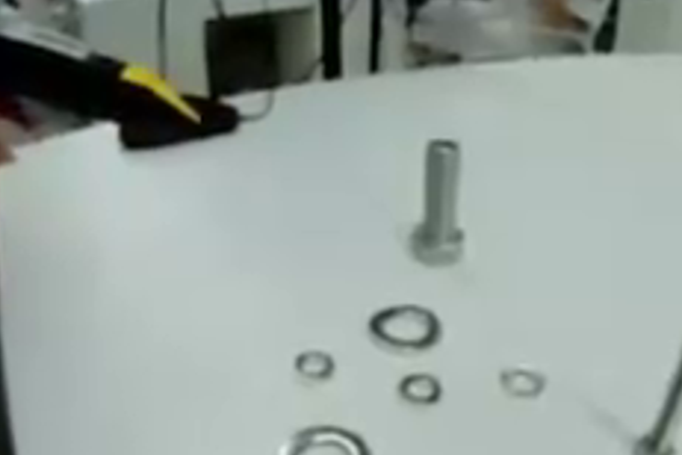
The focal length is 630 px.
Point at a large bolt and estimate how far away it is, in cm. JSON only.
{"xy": [438, 237], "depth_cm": 35.0}
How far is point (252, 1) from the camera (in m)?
1.999
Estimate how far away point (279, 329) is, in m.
0.302
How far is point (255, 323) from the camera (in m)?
0.305
